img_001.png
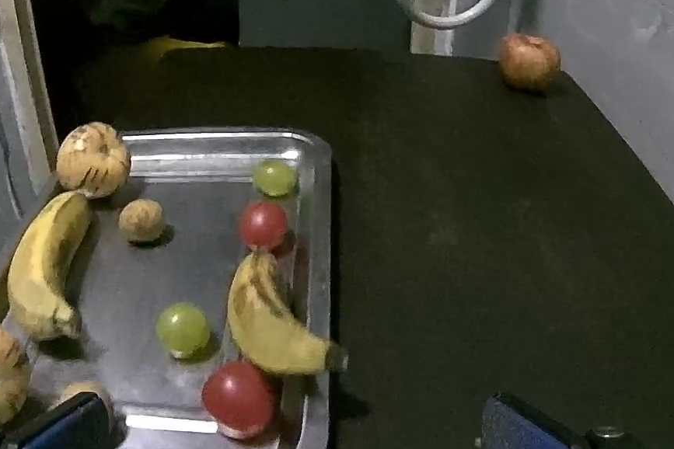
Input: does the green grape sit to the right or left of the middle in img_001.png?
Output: left
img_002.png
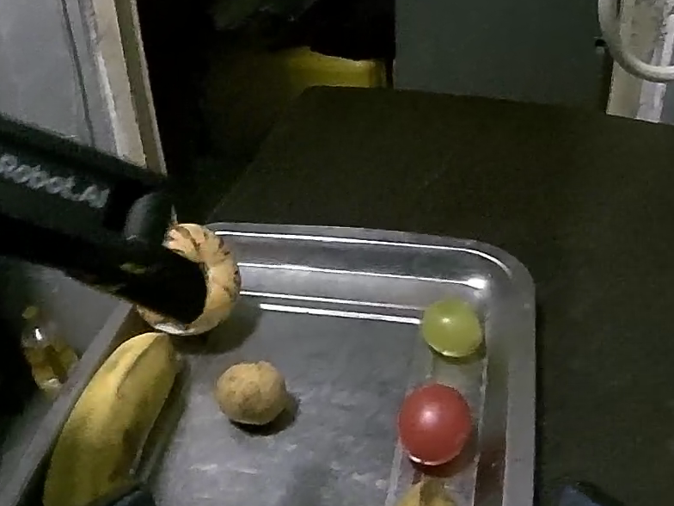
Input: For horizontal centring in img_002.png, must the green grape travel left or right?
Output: left
